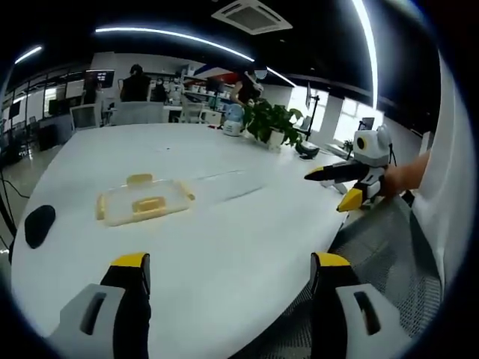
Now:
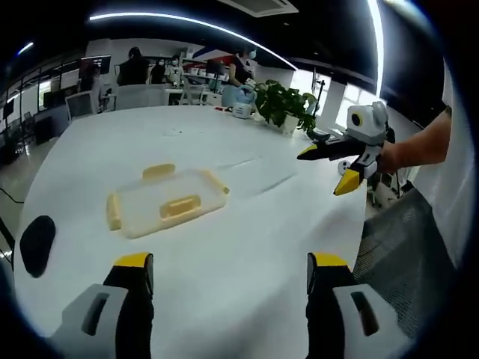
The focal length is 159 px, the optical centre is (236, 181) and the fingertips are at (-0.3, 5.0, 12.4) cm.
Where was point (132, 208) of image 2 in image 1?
[115, 205]
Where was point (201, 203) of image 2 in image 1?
[166, 204]
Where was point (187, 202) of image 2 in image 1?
[152, 201]
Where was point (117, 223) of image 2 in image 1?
[102, 214]
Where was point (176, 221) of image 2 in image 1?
[145, 216]
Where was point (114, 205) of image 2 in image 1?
[102, 202]
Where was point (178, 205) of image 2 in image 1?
[145, 203]
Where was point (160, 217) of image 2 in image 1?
[132, 212]
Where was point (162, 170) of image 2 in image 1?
[142, 179]
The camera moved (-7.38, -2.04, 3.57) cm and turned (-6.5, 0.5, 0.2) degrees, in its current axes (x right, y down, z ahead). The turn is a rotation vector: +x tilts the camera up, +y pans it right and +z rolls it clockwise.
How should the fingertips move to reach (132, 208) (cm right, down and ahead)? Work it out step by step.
In image 1: (115, 205)
Lens distortion: too large to triangulate
Depth ≈ 20.0 cm
Right of the camera ≈ -15.8 cm
Down from the camera ≈ 4.1 cm
From the fingertips = (right, down, depth) - fingertips = (-15.8, 4.1, 20.0) - (-0.3, 5.0, 12.4) = (-15.5, -0.9, 7.6) cm
Is that point where the fingertips would close? no
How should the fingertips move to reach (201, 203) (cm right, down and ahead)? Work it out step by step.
In image 1: (166, 204)
Lens distortion: too large to triangulate
Depth ≈ 23.8 cm
Right of the camera ≈ -5.4 cm
Down from the camera ≈ 3.5 cm
From the fingertips = (right, down, depth) - fingertips = (-5.4, 3.5, 23.8) - (-0.3, 5.0, 12.4) = (-5.1, -1.5, 11.4) cm
Is that point where the fingertips would close? no
